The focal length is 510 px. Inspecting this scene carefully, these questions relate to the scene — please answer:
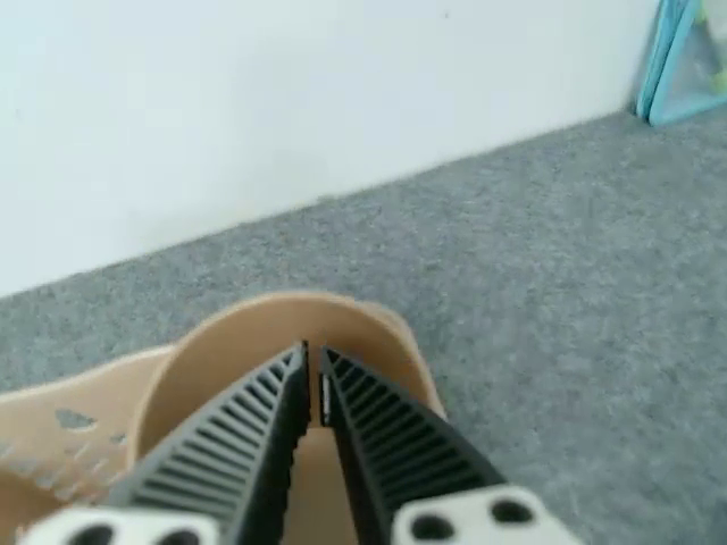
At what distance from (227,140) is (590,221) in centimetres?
30.0

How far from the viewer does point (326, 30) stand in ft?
1.232

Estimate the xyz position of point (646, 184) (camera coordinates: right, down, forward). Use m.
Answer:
(0.242, -0.078, 0.440)

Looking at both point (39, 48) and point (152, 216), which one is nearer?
point (39, 48)

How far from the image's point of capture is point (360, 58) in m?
0.401

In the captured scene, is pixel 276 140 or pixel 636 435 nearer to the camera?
pixel 636 435

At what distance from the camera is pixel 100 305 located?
0.401 metres

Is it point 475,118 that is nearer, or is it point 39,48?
point 39,48

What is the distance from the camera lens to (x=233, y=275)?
410 mm

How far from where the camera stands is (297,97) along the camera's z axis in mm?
404

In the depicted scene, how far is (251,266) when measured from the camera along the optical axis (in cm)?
41.4

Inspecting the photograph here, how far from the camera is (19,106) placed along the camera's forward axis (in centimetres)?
33.5

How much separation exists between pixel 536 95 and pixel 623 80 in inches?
3.89

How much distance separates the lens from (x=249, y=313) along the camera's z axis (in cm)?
16.5

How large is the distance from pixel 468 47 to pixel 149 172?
0.911 feet

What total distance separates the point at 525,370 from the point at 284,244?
0.211 m

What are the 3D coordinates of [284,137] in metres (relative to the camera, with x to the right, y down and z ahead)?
(-0.064, -0.114, 0.425)

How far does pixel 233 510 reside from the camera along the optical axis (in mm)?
77

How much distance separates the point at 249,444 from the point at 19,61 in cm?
33.5

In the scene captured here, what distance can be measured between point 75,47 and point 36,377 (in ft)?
0.745

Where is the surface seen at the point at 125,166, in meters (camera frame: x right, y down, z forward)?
(-0.181, -0.083, 0.394)
